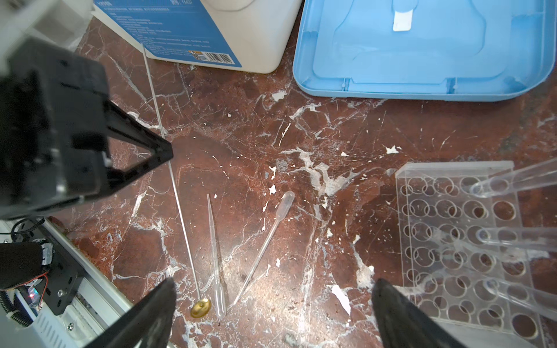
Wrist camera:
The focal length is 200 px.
If the image were rotated 180 degrees, which side of the pipette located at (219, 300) would the blue lid be on, left or right? Answer: Left.
From the wrist camera's view, which side of the blue lid faces toward the gripper: right or left? Answer: Left.
If the pipette slid a bit rightward in the camera's view, would the room between it and the gripper become larger or smaller? Answer: Smaller.
